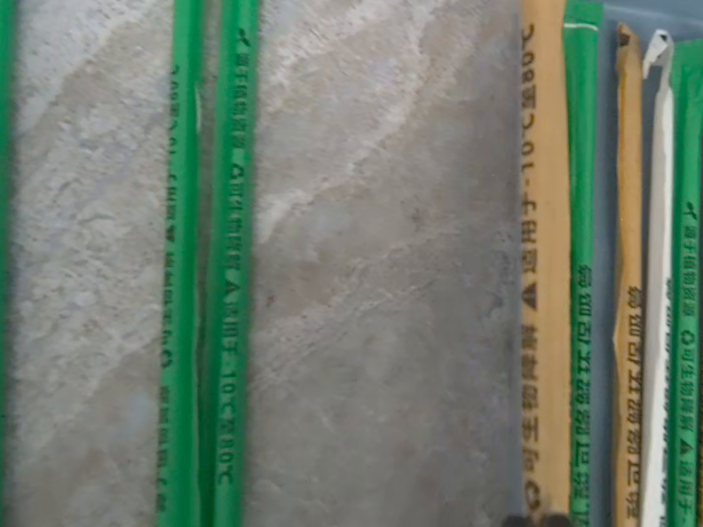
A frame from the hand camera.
Query: Where along the depth axis is pixel column 413, row 515, counting from the camera?
Result: Around 166 mm.
Query: Pixel column 477, row 312 — depth?
Result: Around 173 mm.
Query: depth of pixel column 243, row 153
Result: Around 176 mm.
Query: Let me know the depth of pixel column 5, row 57.
Result: Around 184 mm.
Query: Depth estimate for pixel column 132, row 333, please.
Result: Around 176 mm.
Query: What is the distance between pixel column 132, row 333 and pixel column 5, row 57, measured point to point?
Result: Around 75 mm.
Query: Tell me the distance from the viewpoint to pixel column 126, row 525.
Result: Around 169 mm.
Query: How far into the scene is pixel column 311, row 137, counting from the camera?
Result: Around 183 mm.
